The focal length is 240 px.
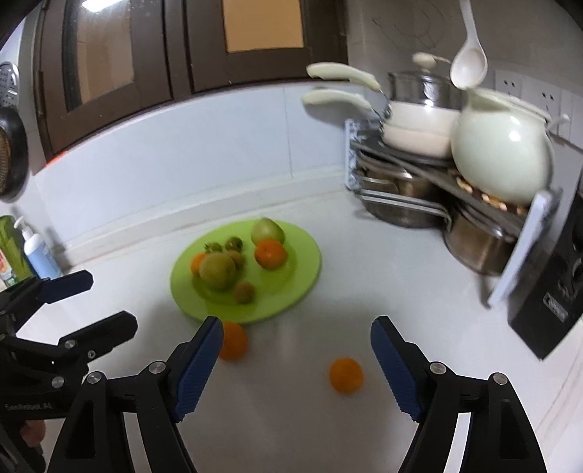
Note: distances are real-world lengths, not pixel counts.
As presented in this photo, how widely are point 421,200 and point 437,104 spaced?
0.542 feet

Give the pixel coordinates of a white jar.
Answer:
(501, 148)

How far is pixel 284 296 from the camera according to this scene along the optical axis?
0.282 meters

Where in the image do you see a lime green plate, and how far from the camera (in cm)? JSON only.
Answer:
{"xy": [305, 269], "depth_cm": 31.6}

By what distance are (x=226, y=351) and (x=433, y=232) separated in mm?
391

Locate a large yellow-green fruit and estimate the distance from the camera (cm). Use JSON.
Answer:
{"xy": [216, 271], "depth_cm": 28.9}

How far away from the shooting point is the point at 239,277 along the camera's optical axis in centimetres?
32.9

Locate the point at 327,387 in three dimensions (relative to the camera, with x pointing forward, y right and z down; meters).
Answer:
(0.195, 0.034, 0.144)

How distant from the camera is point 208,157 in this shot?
43.2 centimetres

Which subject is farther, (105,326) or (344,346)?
(344,346)

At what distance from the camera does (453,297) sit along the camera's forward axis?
263mm

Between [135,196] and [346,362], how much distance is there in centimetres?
47.6

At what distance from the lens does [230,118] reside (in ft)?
1.331

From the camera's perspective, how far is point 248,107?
0.404 metres

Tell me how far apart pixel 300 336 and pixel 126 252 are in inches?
16.14

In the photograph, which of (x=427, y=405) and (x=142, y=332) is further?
(x=142, y=332)

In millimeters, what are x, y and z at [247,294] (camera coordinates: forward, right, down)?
(280, -53, 69)

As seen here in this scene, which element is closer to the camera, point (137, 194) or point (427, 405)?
point (427, 405)

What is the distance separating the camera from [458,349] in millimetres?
201

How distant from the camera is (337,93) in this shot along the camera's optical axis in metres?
0.372
